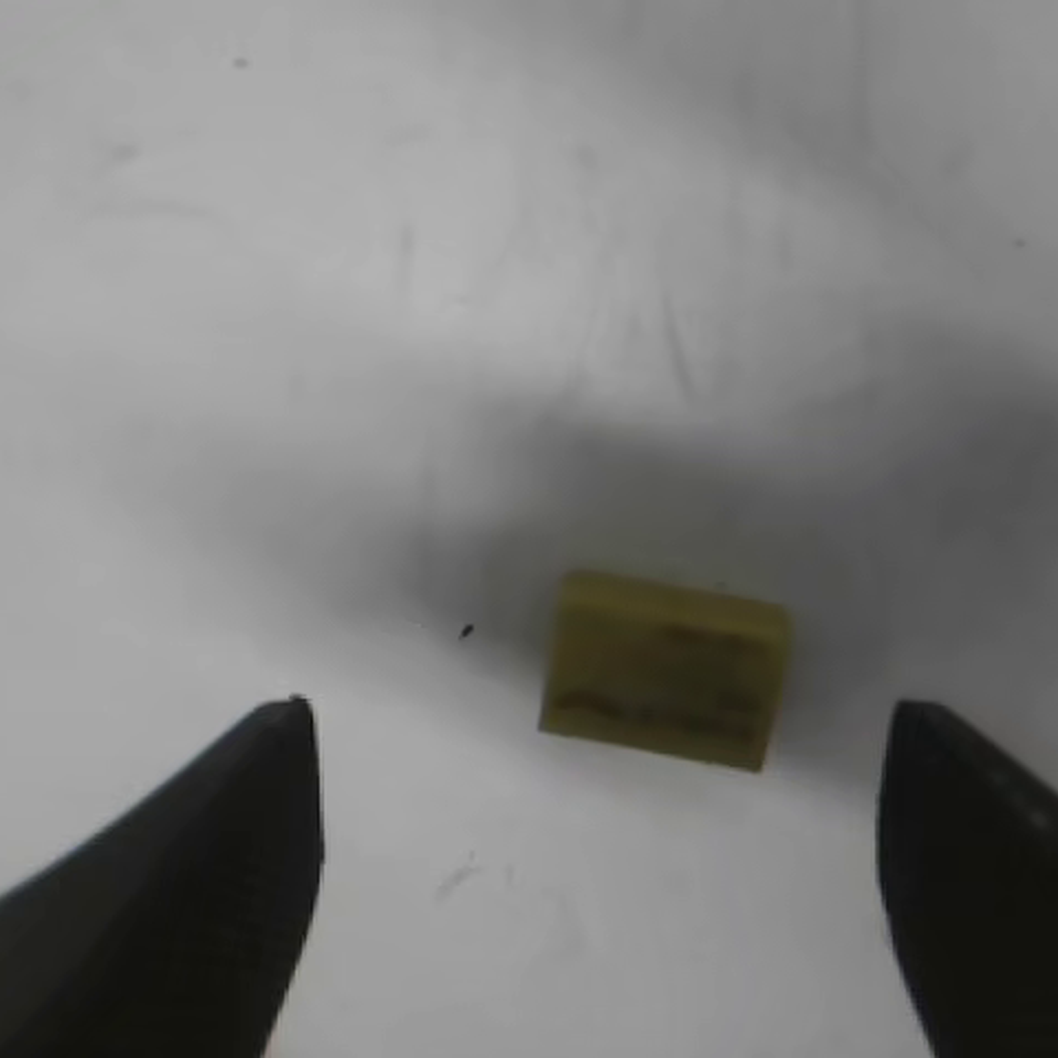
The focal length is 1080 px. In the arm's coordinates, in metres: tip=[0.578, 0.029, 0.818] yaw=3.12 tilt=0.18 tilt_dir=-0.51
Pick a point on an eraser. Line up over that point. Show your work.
Eraser: at (664, 668)
Going straight down, the gripper lands at: (625, 696)
Gap right in the image ≈ 0.006 m
Gap up in the image ≈ 0.004 m
Image right, in the arm's axes = (cos(yaw), sin(yaw)) = (cos(3.12), sin(3.12)) = (-1.000, 0.022)
Image up, in the arm's axes = (-sin(yaw), cos(yaw)) = (-0.022, -1.000)
Move = gap right × image right + gap up × image up = 0.006 × (-1.000, 0.022) + 0.004 × (-0.022, -1.000) = (-0.006, -0.004) m
New position = tip + move = (0.578, 0.029) + (-0.006, -0.004) = (0.572, 0.025) m
Distance to move = √((-0.006)² + (-0.004)²) = 0.007 m
Lined up before the move (within 0.02 m)? 0.007 < 0.02, so yes
